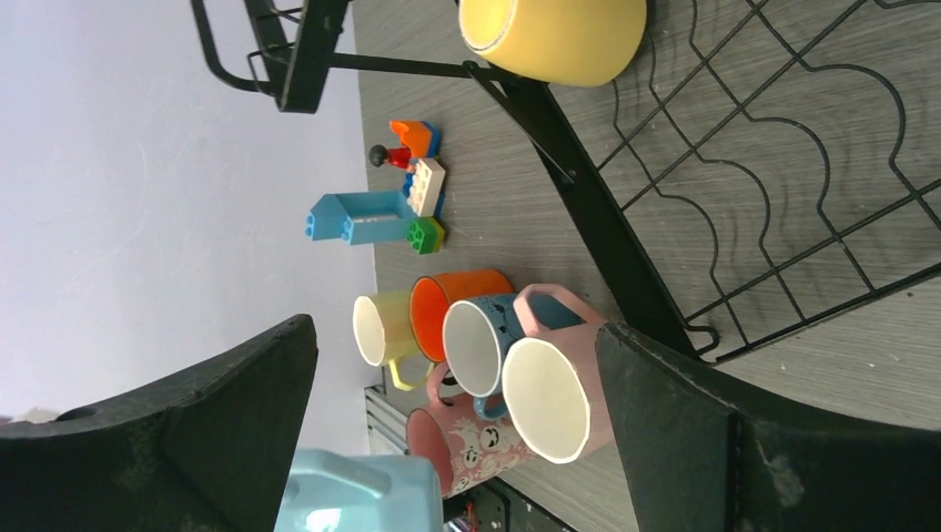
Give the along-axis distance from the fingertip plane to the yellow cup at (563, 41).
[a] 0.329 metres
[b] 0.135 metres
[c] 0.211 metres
c
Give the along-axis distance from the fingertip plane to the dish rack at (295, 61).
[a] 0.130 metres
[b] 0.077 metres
a
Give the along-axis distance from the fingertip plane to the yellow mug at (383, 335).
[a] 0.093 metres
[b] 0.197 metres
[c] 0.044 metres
b
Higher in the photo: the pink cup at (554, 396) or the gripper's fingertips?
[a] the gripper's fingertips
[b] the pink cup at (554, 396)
a
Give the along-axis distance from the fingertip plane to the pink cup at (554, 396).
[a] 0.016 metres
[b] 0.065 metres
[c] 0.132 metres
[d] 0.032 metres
b
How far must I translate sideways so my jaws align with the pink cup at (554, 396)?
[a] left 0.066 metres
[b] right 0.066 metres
b
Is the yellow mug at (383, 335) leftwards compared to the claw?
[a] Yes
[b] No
a
